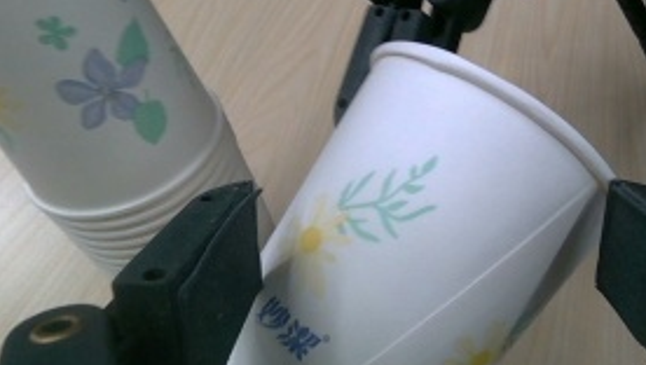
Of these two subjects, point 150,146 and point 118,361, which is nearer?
point 118,361

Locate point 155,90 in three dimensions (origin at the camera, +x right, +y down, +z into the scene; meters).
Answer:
(-0.051, -0.028, 0.162)

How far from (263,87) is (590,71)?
229 millimetres

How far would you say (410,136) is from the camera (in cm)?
8.7

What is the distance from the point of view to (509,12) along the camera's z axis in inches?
15.26

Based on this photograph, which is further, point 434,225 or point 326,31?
point 326,31

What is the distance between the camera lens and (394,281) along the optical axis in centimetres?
8.3

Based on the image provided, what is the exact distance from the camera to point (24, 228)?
32.3 cm

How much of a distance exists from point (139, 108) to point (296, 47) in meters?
0.26

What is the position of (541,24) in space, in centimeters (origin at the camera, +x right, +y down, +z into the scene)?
(16.7, -12.1, 37.1)

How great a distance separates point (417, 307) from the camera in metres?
0.08

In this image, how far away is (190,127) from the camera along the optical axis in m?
0.18

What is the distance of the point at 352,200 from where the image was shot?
0.294ft

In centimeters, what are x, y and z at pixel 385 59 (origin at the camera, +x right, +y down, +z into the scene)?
(1.2, -2.4, 9.8)

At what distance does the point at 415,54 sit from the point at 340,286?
43 millimetres

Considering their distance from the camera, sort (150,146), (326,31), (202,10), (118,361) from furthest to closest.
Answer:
(202,10) → (326,31) → (150,146) → (118,361)

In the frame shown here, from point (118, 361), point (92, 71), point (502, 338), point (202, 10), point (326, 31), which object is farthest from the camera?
point (202, 10)

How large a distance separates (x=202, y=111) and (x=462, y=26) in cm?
9.3

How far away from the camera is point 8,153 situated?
0.17 metres

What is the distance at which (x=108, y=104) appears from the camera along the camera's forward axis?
0.15 m

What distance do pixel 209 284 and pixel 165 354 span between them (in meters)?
0.01

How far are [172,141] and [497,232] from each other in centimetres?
12.0

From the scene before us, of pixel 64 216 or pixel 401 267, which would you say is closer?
pixel 401 267
